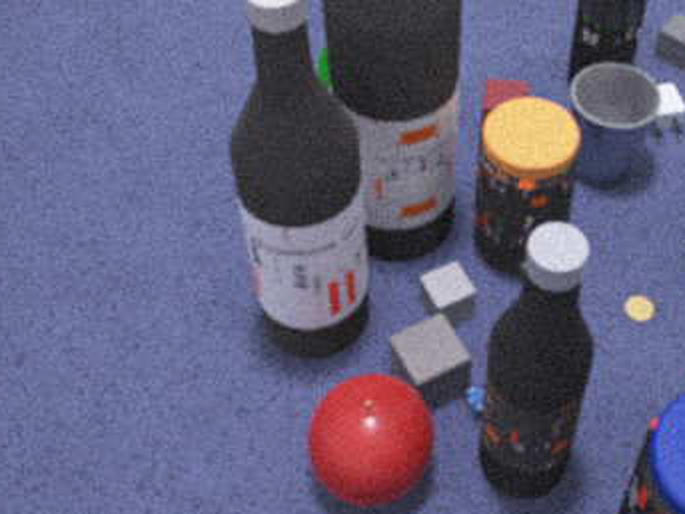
How much more distant from the viewpoint is the cube at [680, 41] than the bottle at [538, 371], in centimetres? Just the number. 31.8
Between point [444, 241] and point [656, 3], what's closest to the camera? point [444, 241]
Tell me how far into the scene point [264, 231] sits, measured from the camera. Give it in centimetres. Just the number. 62.3
how about point [282, 265], is it farther than 100 centimetres from the camera no
Which is the closer of the two, point [656, 47] or point [550, 203]? point [550, 203]
please estimate depth for point [394, 197]
Give it in centimetres. Just the number. 71.3
How far from the cube at [680, 41] is the bottle at [538, 371], in centimetres? Just the number. 45.3
